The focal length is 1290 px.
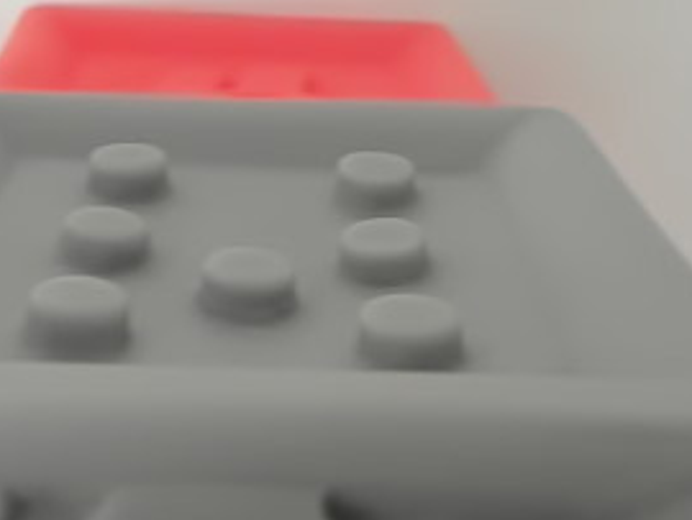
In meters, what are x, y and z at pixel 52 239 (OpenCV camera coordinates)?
(-0.020, -0.001, 0.087)

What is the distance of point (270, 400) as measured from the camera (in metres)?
0.068

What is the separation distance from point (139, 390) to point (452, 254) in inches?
1.17

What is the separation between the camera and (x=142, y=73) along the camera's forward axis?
0.147 metres

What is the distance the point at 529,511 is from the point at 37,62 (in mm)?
95

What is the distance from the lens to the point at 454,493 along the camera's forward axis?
0.227 ft

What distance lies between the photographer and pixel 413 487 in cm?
6.9

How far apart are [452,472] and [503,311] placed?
0.016 m

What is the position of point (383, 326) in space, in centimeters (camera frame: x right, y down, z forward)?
(0.2, 0.4, 7.5)

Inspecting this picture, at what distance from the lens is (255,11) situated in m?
0.162

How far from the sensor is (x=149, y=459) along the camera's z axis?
0.067m

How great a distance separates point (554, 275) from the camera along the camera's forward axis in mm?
86

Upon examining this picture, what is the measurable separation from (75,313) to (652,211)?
11.6 centimetres

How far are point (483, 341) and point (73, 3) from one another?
99mm

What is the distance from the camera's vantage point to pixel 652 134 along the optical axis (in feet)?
0.564

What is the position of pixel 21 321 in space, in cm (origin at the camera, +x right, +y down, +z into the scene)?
(-1.9, 0.4, 7.7)

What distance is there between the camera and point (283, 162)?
0.333ft
